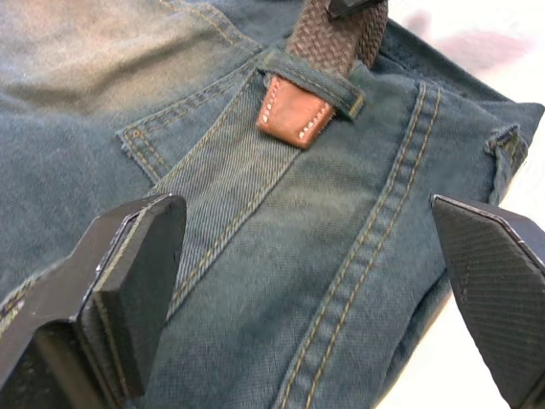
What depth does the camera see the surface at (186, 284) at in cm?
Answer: 14.9 centimeters
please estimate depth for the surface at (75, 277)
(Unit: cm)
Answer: 6.3 centimeters
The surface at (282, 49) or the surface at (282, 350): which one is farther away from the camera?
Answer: The surface at (282, 49)
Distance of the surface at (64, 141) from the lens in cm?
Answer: 16.8 centimeters
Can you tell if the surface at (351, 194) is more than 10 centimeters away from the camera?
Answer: Yes
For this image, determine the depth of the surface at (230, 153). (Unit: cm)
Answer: 18.5 centimeters
